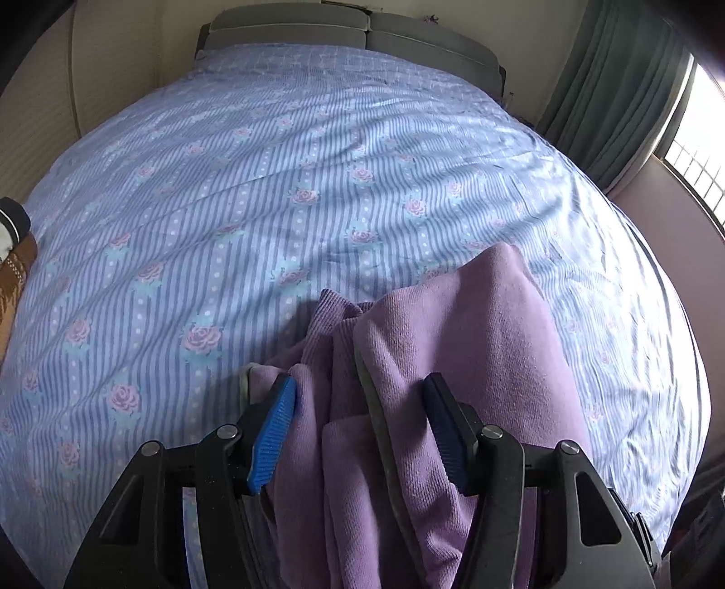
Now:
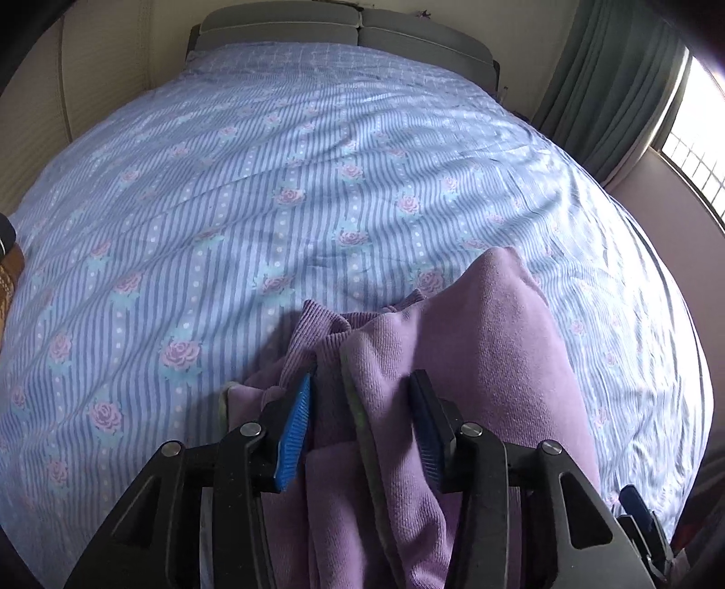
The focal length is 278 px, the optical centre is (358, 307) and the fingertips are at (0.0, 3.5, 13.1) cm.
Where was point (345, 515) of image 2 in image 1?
[358, 482]
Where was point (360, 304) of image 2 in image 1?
[370, 297]
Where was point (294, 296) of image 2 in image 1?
[310, 287]
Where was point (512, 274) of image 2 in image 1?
[516, 267]
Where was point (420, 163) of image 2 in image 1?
[427, 168]
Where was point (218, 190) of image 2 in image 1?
[236, 188]
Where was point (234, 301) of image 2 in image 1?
[254, 292]
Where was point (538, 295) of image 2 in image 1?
[537, 292]
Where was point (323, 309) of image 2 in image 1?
[339, 297]
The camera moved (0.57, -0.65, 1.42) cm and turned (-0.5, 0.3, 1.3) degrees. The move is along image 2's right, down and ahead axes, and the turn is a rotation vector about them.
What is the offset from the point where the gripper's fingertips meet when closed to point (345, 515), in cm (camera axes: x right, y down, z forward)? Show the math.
Same point in image 1: (358, 482)
Lens distortion: too large to triangulate
Depth ≈ 8.0 cm
Right of the camera ≈ -0.5 cm
Down from the camera ≈ 7.6 cm
Offset = (right, down, depth) − fingertips = (-0.5, 7.6, 8.0) − (0.0, 3.5, 13.1) = (-0.5, 4.1, -5.1) cm
Between the fingers? no
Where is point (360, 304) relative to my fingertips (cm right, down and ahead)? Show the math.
Same point in image 1: (370, 297)
Lens distortion: small
Corrected for the turn = (370, 297) rotated by (0.5, -0.3, -1.3) degrees = (368, 294)
Disparity in y = 294 − 304 = -10 px
Pixels from centre = 294 − 307 = -13 px
Depth = (focal length × move down − pixels from centre × move ahead) / disparity = (278 × (-0.65) − (-13) × 1.42) / (-10) = (-180.7 − (-18.46)) / (-10) = -162.24 / (-10) = 16.2 cm
Right of the camera = (x − centre x) × depth / focal length = (360 − 358) × 16.2 / 278 = 0.1 cm
Down from the camera = (y − centre y) × depth / focal length = (304 − 307) × 16.2 / 278 = -0.2 cm
Offset = (right, down, depth) − fingertips = (0.1, -0.2, 16.2) − (0.0, 3.5, 13.1) = (0.1, -3.7, 3.1) cm
Between the fingers? no
